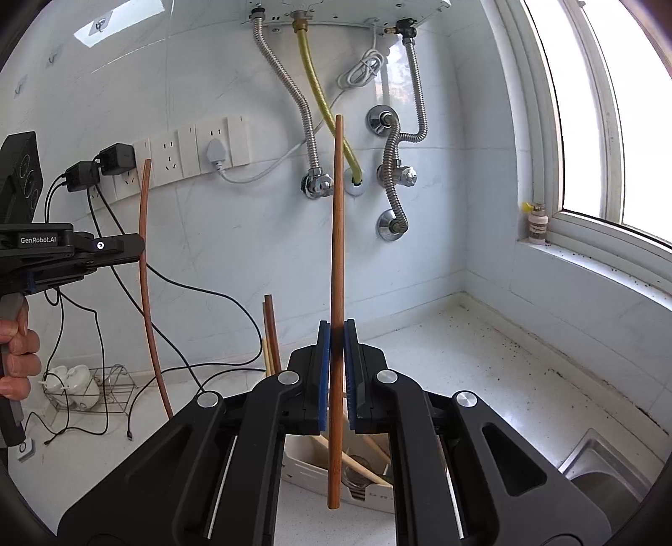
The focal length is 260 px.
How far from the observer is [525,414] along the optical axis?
283 mm

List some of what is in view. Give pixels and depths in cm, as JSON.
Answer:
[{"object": "reddish chopstick", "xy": [337, 269], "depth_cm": 13.9}]

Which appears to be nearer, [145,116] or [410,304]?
[145,116]

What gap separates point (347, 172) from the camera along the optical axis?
1.440ft

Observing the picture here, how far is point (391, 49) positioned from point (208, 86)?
0.360 m

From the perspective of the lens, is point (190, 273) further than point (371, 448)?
Yes

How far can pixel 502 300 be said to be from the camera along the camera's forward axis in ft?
1.626

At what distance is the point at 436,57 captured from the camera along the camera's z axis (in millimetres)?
405

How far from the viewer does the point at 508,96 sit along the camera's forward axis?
33.1 cm

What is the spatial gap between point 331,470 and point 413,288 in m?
0.501

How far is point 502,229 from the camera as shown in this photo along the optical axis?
0.462 meters

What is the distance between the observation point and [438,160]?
48.7 cm

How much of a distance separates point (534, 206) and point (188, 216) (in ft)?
2.086

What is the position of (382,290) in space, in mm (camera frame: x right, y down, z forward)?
(104, 54, 548)

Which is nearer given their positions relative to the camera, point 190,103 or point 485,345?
point 190,103

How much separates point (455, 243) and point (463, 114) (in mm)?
314

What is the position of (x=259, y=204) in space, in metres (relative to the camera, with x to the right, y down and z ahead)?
(-0.126, -0.103, 0.418)

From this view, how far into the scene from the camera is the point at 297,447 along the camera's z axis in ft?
0.721
